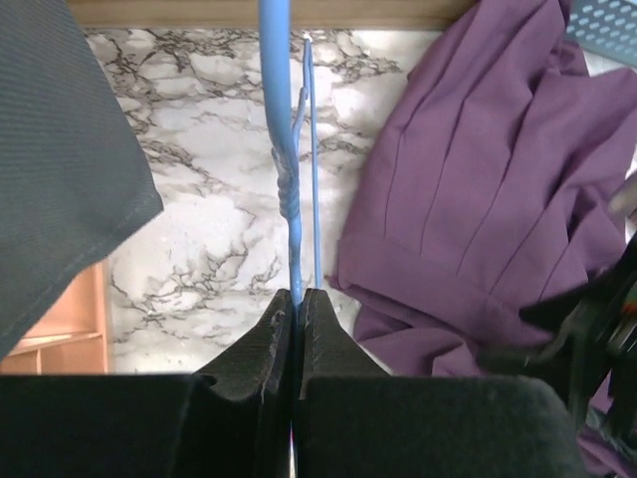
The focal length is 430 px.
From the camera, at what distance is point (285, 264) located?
13.36 inches

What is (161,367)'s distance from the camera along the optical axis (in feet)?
1.00

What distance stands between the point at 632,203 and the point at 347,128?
22.4cm

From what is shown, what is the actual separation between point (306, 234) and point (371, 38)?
18.8 cm

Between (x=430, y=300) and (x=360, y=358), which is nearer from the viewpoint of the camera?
(x=360, y=358)

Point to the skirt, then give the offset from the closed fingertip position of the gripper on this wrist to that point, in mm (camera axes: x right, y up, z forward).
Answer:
(495, 170), offset (159, 80, 222)

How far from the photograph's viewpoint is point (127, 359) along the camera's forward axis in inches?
11.63

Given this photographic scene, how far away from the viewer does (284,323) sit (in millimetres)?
107

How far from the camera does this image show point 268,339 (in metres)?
0.10

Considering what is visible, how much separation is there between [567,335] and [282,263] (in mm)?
200

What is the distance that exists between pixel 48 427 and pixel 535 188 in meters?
0.41

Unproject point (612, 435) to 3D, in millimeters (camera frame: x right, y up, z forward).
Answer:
(171, -114, 244)

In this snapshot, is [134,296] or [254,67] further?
[254,67]

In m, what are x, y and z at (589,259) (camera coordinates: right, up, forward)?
(0.266, -0.020, 0.414)

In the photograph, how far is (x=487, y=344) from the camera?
0.36m

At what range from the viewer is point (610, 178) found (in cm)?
42.0

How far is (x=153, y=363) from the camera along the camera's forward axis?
301 mm

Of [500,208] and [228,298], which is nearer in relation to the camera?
[228,298]
